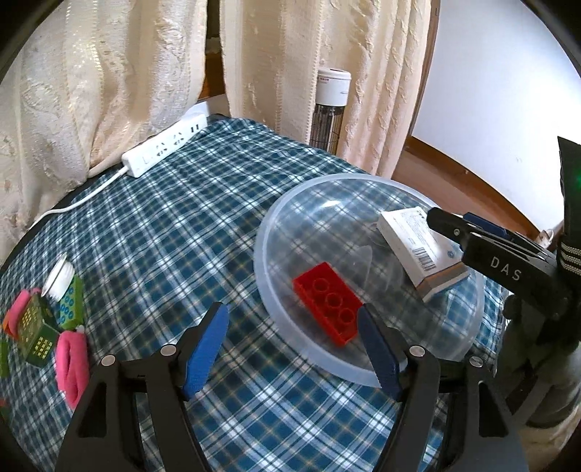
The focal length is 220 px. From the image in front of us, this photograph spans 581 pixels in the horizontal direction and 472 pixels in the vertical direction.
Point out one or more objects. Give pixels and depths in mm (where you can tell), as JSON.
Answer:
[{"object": "clear plastic bowl", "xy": [276, 203]}, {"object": "white power strip", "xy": [163, 145], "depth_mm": 314}, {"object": "red brick", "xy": [327, 301], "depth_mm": 161}, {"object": "box", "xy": [410, 243], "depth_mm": 190}]

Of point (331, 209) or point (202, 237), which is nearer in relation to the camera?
point (202, 237)

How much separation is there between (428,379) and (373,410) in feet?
0.352

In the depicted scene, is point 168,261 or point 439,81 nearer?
point 168,261

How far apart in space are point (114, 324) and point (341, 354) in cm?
20.4

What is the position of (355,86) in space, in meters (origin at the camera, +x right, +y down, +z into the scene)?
(0.224, -0.556, 0.611)

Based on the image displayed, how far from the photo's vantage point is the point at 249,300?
0.181 meters

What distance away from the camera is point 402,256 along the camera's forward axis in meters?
0.194

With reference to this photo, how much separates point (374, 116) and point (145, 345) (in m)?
1.197

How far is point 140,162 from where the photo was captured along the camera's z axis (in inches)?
11.25

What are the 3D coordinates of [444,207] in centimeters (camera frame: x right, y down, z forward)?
(123.3, -30.8, 147.5)

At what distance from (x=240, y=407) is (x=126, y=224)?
24.8cm

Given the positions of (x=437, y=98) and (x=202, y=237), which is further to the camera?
(x=437, y=98)

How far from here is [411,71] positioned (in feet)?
2.577

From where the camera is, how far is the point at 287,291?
7.38 inches

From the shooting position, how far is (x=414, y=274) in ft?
0.591

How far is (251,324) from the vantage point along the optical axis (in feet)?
0.553

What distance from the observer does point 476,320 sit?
164 millimetres
